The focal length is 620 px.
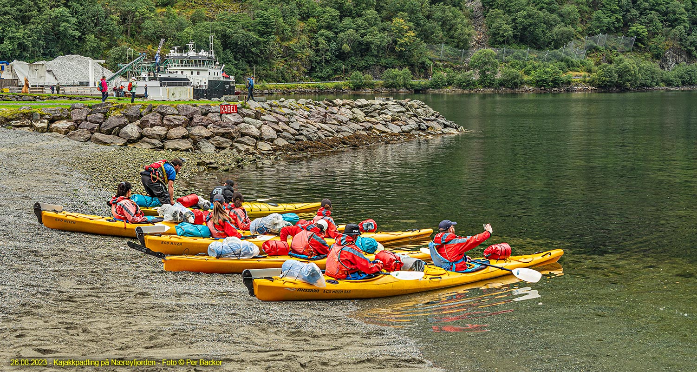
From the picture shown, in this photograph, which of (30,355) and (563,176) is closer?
(30,355)

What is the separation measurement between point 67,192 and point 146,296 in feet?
42.7

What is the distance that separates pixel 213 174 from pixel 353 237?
20270 millimetres

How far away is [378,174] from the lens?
3378 cm

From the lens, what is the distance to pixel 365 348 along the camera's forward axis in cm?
1142

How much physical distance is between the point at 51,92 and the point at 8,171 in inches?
1864

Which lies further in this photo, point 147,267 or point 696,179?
point 696,179

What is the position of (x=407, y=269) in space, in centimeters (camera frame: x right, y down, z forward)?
(150, 214, 1580)

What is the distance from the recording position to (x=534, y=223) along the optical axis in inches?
879

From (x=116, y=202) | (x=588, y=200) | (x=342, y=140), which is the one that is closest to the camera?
(x=116, y=202)

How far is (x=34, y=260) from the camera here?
1486 cm

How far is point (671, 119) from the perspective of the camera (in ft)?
224

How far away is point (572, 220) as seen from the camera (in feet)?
74.3

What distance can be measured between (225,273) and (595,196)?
1799 cm

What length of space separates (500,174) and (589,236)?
13.7 m

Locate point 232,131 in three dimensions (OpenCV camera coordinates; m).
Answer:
(-8.05, -3.75, 42.88)

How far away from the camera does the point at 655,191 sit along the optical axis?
28.2 metres

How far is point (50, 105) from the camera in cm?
4728

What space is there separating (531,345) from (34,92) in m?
70.9

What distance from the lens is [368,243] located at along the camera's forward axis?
15023 millimetres

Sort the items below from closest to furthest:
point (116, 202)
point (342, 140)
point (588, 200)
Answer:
point (116, 202)
point (588, 200)
point (342, 140)

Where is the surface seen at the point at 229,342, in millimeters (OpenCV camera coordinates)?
(-2119, 2793, 11023)
